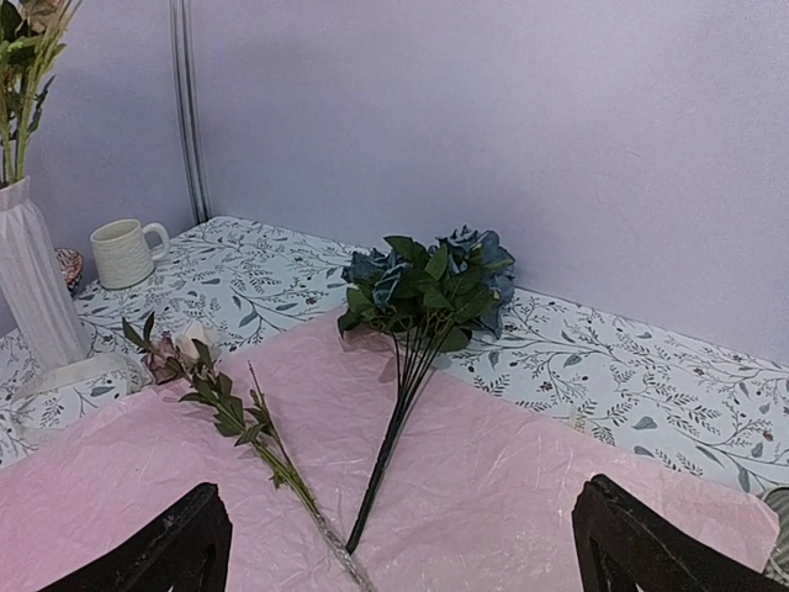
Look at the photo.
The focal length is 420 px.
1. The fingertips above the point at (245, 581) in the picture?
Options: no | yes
yes
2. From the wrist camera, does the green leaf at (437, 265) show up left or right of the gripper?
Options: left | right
right
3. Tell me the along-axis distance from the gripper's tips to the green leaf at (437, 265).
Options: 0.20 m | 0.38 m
0.38 m
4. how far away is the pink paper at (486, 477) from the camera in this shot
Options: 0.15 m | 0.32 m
0.32 m
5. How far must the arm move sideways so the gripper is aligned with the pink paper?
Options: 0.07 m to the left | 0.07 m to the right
0.07 m to the right
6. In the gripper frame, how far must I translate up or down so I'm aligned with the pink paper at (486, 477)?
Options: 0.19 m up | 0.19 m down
0.19 m down
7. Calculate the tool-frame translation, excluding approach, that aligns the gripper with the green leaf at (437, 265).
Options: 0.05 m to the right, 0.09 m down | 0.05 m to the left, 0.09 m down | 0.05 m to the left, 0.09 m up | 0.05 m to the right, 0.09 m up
0.05 m to the right, 0.09 m down
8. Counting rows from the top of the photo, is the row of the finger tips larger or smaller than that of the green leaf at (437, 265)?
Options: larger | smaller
larger
